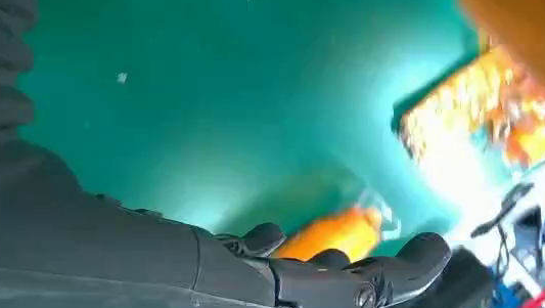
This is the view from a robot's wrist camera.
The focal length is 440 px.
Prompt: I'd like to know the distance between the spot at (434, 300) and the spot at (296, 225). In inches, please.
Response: Approximately 19.8 in.

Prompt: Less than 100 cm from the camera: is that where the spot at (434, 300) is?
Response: yes

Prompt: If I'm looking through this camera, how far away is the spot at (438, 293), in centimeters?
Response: Somewhere near 84.0 cm.

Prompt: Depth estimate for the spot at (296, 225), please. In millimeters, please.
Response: Somewhere near 487 mm.

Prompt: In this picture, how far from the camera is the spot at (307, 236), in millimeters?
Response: 464 mm from the camera.

